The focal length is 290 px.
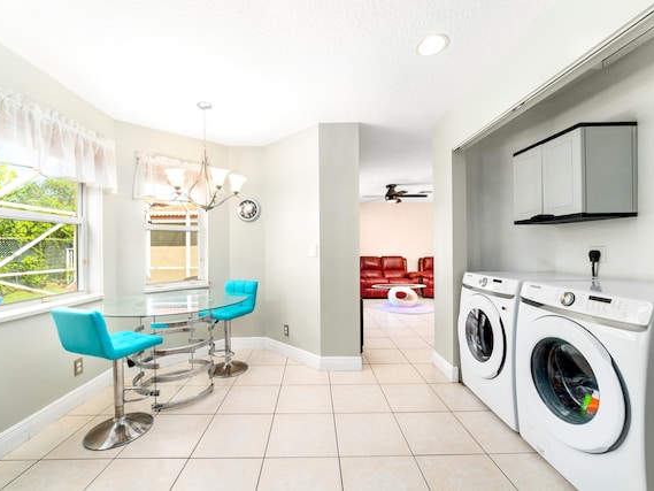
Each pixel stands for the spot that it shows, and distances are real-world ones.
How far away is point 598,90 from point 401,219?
585cm

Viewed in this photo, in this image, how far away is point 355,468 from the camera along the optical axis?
1.60 metres

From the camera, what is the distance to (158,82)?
2084 mm

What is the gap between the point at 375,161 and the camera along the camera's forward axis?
14.1 feet

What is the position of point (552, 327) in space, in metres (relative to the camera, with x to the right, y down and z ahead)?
(1.13, 0.41, 1.49)

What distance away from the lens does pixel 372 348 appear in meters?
3.54

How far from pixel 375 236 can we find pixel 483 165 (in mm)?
4865

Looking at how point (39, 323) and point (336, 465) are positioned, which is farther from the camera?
point (39, 323)

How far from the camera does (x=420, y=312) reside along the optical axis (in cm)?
544

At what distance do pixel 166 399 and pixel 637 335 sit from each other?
113 inches

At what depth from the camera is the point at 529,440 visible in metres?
1.71

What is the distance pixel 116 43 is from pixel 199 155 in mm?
1600

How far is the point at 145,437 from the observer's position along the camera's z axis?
5.95ft

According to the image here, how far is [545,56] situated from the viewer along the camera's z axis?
155 cm

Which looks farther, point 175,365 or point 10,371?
point 175,365

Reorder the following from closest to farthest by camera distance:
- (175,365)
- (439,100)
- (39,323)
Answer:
(39,323)
(439,100)
(175,365)

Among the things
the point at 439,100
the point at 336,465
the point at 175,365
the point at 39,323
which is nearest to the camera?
the point at 336,465

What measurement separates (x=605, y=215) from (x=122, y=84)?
3371mm

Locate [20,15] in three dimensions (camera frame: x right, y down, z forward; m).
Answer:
(-1.63, -1.22, 1.47)

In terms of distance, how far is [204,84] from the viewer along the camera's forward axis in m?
2.13

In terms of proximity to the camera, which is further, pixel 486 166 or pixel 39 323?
pixel 486 166

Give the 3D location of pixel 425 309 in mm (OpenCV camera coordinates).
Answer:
(1885, 1233, 5595)

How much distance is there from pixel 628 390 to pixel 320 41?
221 centimetres
